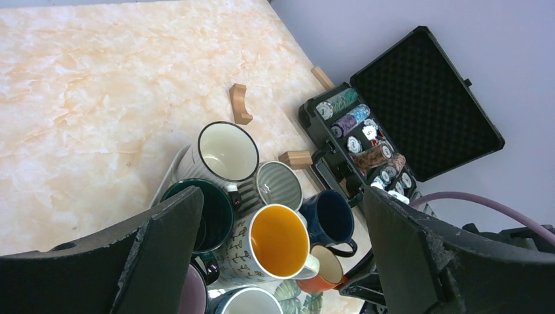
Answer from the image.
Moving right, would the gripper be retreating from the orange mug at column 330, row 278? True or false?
false
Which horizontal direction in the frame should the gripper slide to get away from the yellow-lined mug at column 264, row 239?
right
